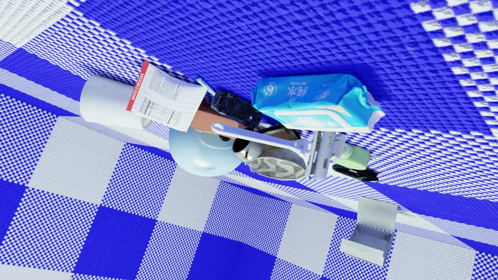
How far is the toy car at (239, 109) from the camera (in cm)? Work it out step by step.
Edge pixels: (213, 96), (260, 120)
Physical size: about 11.8 cm
Size in pixels = sqrt((260 - 213)^2 + (120 - 96)^2) = 53 px
Focal length: about 360 px
Depth = focal length * physical size / size in pixels = 360 * 11.8 / 53 = 80.2 cm
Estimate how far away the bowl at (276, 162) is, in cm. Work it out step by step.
Edge pixels: (246, 164), (305, 164)
Physical size: about 17.1 cm
Size in pixels = 305 - 246 = 59 px
Depth = focal length * physical size / size in pixels = 360 * 17.1 / 59 = 104.3 cm
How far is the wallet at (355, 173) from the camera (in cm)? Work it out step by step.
Edge pixels: (332, 169), (378, 174)
Physical size: about 13.6 cm
Size in pixels = sqrt((378 - 332)^2 + (174 - 169)^2) = 46 px
Depth = focal length * physical size / size in pixels = 360 * 13.6 / 46 = 106.4 cm
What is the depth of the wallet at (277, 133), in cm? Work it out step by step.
Edge pixels: (258, 143), (299, 134)
Physical size: about 10.5 cm
Size in pixels = sqrt((299 - 258)^2 + (143 - 134)^2) = 42 px
Depth = focal length * physical size / size in pixels = 360 * 10.5 / 42 = 90.0 cm
